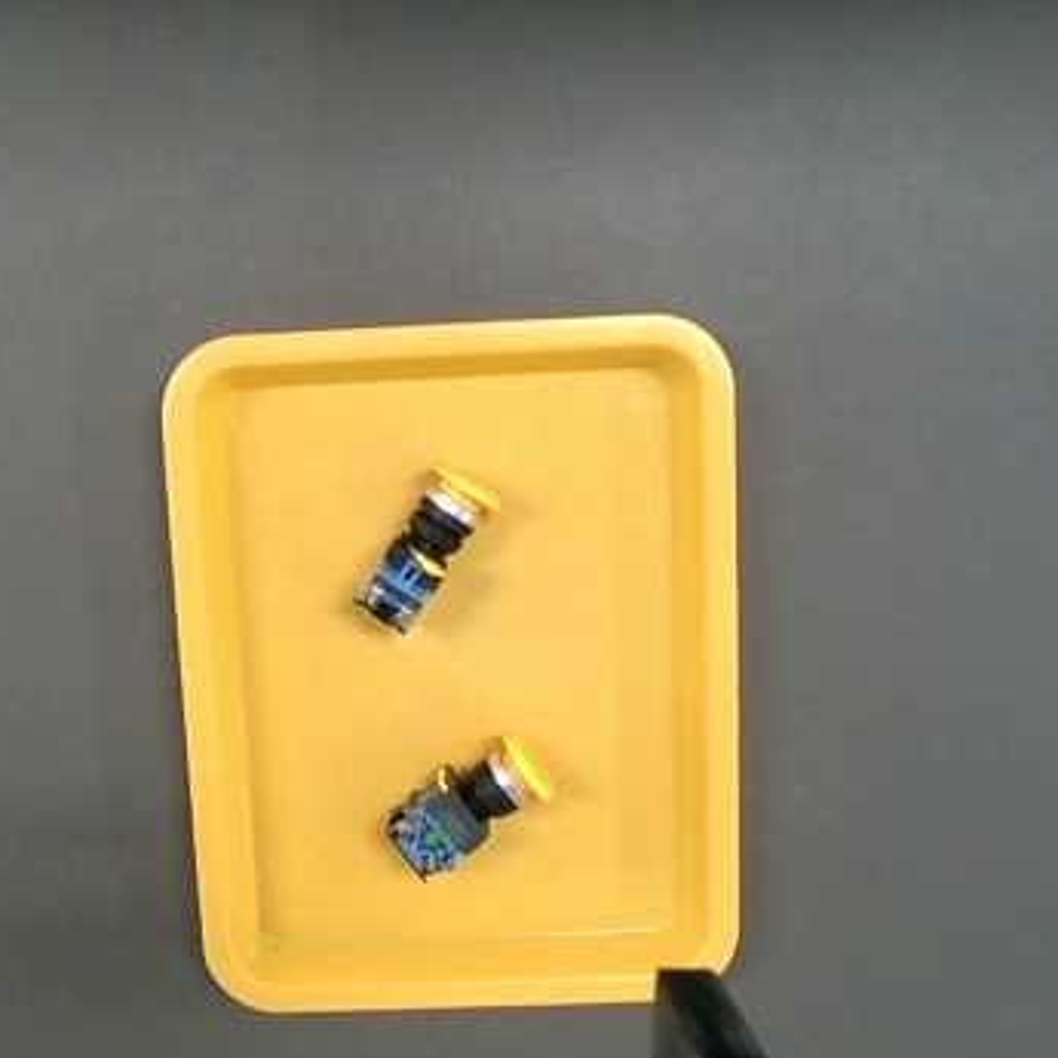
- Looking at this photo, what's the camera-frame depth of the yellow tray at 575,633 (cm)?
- About 59.0 cm.
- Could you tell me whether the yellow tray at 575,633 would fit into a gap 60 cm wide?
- Yes.
